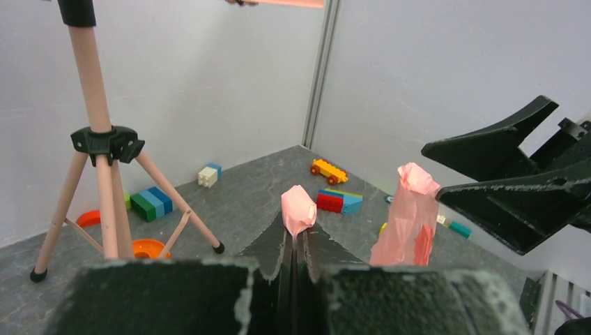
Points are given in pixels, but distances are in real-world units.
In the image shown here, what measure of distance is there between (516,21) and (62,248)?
95.4 centimetres

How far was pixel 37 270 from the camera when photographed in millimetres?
457

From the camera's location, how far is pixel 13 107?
1.474 ft

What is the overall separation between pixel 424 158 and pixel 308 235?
0.768 meters

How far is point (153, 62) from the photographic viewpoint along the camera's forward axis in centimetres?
56.8

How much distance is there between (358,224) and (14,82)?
672mm

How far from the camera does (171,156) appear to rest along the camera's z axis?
687mm

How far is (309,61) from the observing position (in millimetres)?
884

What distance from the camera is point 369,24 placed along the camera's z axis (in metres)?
0.792

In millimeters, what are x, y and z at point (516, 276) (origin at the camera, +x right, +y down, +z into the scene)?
(482, 239, 666)

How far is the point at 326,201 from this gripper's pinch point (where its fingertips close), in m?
0.591

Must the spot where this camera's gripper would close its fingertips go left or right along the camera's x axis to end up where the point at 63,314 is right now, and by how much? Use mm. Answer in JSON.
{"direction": "left", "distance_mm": 22}

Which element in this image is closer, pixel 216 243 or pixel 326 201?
pixel 216 243

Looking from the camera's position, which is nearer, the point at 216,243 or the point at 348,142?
the point at 216,243

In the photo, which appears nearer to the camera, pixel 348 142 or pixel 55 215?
pixel 55 215

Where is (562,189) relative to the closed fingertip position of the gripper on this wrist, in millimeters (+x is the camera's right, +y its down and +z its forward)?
(191, -3, 66)

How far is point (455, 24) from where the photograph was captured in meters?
0.660

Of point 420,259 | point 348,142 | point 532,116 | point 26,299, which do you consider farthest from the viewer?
point 348,142

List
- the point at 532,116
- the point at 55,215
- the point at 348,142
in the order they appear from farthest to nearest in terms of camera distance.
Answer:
the point at 348,142 > the point at 55,215 > the point at 532,116

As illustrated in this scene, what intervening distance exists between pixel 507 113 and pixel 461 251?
1.056 feet

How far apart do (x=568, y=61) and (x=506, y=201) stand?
517 millimetres

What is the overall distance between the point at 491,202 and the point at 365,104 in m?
0.663

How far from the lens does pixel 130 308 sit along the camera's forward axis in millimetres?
30

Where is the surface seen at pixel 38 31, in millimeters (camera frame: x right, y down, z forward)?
(-378, -198, 433)

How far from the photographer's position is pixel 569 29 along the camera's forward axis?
0.543 meters

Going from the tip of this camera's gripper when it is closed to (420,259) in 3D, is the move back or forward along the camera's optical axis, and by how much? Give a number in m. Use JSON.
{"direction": "forward", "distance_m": 0.073}

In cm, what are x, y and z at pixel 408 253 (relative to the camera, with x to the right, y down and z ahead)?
(7.8, 6.2, 21.9)
